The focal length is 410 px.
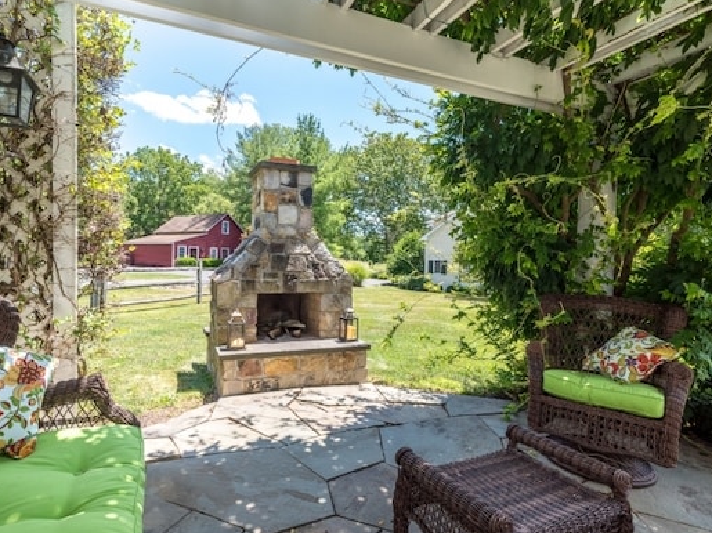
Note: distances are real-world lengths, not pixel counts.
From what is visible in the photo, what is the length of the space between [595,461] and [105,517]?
5.24 ft

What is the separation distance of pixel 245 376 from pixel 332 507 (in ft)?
6.04

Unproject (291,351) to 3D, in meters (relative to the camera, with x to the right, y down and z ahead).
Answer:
(-0.60, 0.77, 3.71)

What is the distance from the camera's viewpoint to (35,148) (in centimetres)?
253

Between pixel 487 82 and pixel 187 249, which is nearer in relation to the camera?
pixel 487 82

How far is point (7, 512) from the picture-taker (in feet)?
3.47

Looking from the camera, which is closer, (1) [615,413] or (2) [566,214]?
(1) [615,413]

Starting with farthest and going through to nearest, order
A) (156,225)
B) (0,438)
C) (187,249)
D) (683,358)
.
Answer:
(156,225)
(187,249)
(683,358)
(0,438)

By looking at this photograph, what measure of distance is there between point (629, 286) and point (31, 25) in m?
4.38

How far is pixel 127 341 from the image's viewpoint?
17.1 feet

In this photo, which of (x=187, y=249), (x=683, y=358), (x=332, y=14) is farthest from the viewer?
(x=187, y=249)

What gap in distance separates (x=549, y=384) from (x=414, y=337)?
377 cm

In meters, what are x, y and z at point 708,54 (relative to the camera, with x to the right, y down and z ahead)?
(2.05, -1.24, 2.61)

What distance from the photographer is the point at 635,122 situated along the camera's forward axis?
294 centimetres

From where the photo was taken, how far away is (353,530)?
1.77 m

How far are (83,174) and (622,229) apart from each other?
3783mm

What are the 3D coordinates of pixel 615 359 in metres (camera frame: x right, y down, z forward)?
(1.45, 0.53, 2.46)

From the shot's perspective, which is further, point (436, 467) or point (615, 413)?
point (615, 413)

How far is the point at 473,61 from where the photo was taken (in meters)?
2.66

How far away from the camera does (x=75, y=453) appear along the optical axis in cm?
139

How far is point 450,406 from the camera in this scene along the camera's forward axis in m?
3.28

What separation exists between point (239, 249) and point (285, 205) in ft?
2.11

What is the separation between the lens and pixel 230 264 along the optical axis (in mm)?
3889
